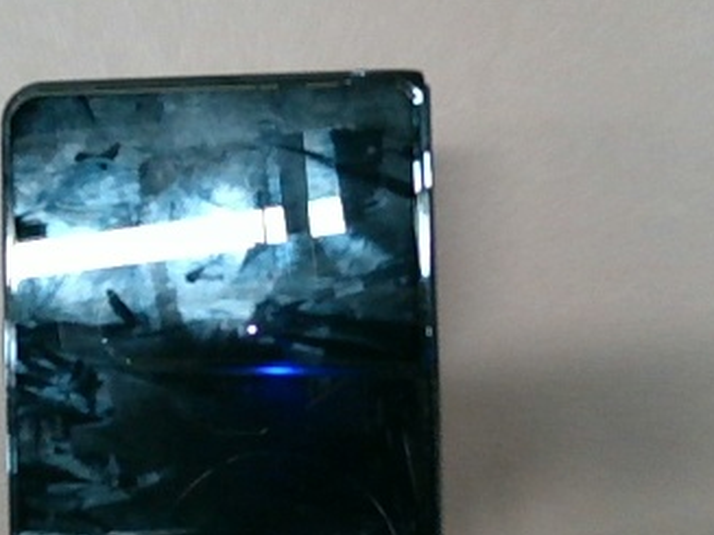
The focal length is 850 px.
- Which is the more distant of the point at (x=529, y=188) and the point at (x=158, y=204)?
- the point at (x=529, y=188)
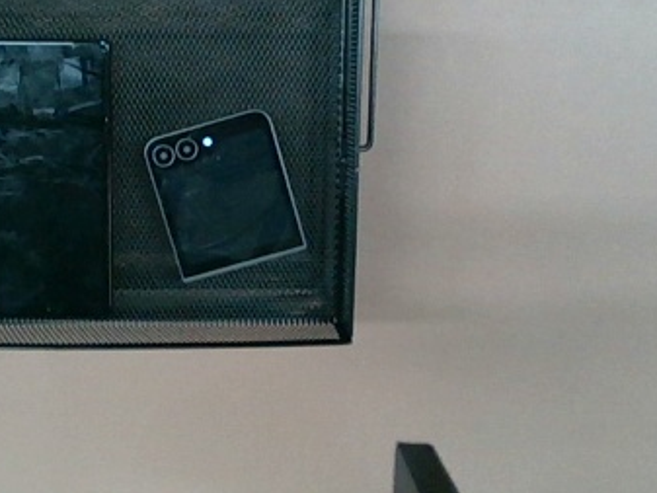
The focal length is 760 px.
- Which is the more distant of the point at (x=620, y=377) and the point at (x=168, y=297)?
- the point at (x=620, y=377)
